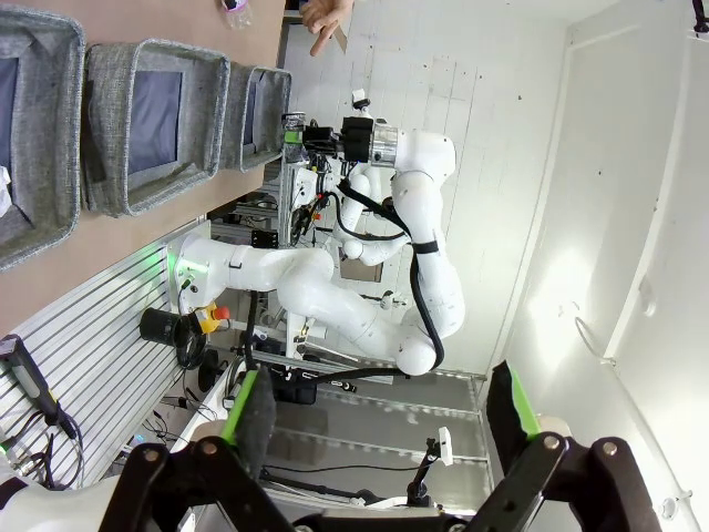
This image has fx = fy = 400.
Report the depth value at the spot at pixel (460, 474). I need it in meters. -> 3.11
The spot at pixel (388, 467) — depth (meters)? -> 3.06
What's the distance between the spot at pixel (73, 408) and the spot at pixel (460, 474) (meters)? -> 3.23
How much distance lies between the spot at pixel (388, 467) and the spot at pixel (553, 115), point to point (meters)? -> 3.55
